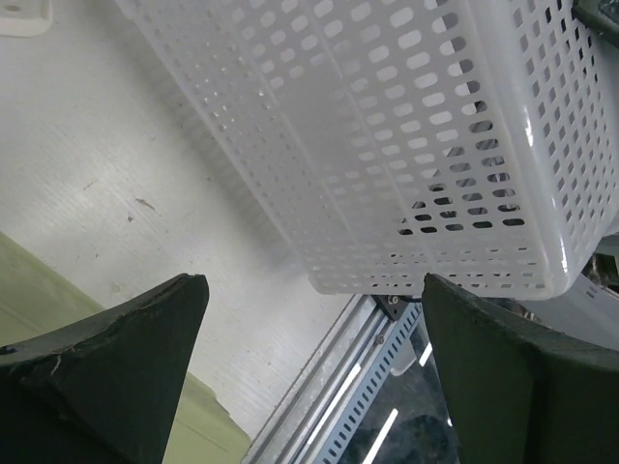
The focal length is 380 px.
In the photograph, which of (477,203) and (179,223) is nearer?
(477,203)

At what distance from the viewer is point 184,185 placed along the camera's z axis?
1.024 feet

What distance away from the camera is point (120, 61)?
0.907ft

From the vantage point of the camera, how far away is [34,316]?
18.4 cm

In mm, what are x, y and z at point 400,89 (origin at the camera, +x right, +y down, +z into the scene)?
(44, -71, 182)

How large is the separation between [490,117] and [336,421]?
386 mm

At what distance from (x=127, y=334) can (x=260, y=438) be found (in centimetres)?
33.6

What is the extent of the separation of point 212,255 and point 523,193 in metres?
0.242

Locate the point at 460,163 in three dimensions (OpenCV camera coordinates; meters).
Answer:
(0.079, -0.038, 0.198)

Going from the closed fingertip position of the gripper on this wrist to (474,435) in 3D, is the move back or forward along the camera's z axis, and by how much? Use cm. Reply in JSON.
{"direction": "back", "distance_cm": 4.9}

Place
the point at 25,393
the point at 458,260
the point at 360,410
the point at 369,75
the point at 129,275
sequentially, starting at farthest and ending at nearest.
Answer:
the point at 360,410
the point at 129,275
the point at 458,260
the point at 369,75
the point at 25,393

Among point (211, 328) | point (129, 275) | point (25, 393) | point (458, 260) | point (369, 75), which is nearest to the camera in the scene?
point (25, 393)

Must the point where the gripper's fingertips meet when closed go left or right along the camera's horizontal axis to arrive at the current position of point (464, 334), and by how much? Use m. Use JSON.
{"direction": "right", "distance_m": 0.043}

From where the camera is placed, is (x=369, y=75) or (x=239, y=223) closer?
(x=369, y=75)

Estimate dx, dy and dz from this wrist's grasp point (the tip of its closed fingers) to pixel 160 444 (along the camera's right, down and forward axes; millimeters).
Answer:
(-45, 44, -38)

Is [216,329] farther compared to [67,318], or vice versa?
[216,329]

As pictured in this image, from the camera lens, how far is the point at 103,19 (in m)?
0.268

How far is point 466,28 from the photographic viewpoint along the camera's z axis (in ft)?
0.501

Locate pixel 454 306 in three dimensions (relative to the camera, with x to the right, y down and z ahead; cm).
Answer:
(4.4, 2.1, 11.4)

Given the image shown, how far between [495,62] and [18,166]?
11.04 inches

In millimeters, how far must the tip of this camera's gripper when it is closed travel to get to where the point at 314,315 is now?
269

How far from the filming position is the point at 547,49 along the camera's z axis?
177 mm

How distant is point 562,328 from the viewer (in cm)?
38.4

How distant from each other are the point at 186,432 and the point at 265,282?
0.157 metres

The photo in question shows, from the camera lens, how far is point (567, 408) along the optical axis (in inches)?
2.48

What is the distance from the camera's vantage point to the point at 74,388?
72 millimetres
